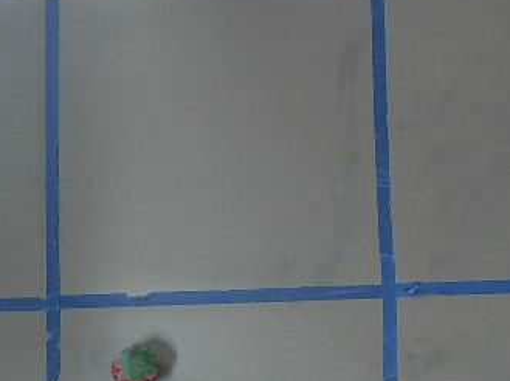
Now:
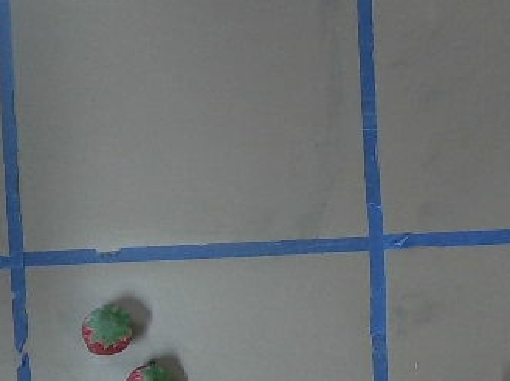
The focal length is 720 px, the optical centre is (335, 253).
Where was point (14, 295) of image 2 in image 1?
[49, 335]
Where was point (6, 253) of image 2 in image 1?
[44, 296]
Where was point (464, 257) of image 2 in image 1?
[471, 306]
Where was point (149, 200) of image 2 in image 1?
[178, 248]
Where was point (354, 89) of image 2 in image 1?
[369, 148]
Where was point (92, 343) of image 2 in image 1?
[120, 380]
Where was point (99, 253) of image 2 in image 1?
[130, 297]
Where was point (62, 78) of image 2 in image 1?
[103, 136]
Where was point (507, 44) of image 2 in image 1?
out of view
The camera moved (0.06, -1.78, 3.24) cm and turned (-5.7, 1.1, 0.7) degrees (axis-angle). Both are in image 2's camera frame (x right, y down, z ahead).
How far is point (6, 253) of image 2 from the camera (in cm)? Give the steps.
Same point in image 1: (44, 296)
Lens distortion: small
Corrected for the turn = (44, 296) rotated by (5.7, -1.1, -0.7) degrees = (28, 228)
Shift in y = 228 - 253 = -25 px
Pixels from centre = 228 - 253 = -25 px
Depth = (focal length * move down - pixels from centre * move ahead) / shift = (720 * (-1.78) - (-25) * 3.24) / (-25) = (-1281.6 - (-81)) / (-25) = -1200.6 / (-25) = 48.0 cm
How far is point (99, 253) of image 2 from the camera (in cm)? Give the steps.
Same point in image 1: (130, 297)
Lens distortion: small
Corrected for the turn = (130, 297) rotated by (5.7, -1.1, -0.7) degrees = (115, 228)
Shift in y = 228 - 253 = -25 px
Pixels from centre = 228 - 253 = -25 px
Depth = (focal length * move down - pixels from centre * move ahead) / shift = (720 * (-1.78) - (-25) * 3.24) / (-25) = (-1281.6 - (-81)) / (-25) = -1200.6 / (-25) = 48.0 cm
